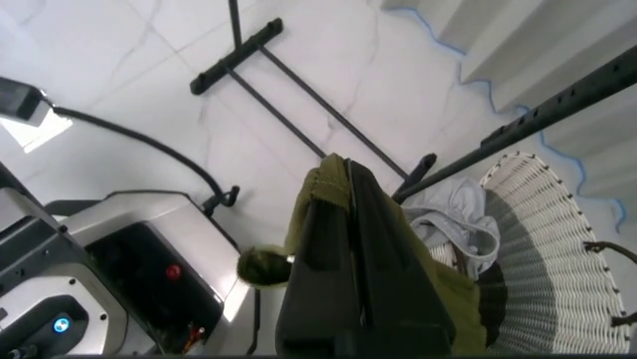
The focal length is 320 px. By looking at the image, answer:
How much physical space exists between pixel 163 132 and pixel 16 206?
0.58m

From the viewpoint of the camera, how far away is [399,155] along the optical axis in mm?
1111

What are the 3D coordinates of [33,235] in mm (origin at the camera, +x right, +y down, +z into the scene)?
(-393, 81, 446)

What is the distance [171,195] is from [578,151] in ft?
4.41

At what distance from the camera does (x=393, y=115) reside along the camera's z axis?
1153mm

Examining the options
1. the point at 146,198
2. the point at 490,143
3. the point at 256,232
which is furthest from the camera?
the point at 256,232

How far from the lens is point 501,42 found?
1.03 m

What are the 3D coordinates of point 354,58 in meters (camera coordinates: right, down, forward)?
(0.147, -0.442, 1.194)

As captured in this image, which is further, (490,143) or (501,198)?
(501,198)

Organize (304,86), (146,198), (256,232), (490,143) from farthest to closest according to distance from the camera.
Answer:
1. (304,86)
2. (256,232)
3. (146,198)
4. (490,143)

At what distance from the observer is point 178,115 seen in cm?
102.5

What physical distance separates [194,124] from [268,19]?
487 millimetres

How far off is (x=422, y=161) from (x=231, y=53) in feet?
2.40

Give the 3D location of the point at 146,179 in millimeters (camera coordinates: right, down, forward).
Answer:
(-500, 3, 957)

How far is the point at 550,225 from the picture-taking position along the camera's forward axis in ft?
2.25

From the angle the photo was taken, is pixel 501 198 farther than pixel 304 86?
No

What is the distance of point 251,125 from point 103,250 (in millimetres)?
554

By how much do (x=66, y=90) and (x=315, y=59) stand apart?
2.641 feet

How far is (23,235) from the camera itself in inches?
17.35

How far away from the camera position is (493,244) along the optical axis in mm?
491

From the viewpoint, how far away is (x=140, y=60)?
3.467 feet

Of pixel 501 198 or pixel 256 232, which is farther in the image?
pixel 256 232

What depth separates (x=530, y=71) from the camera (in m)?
1.05
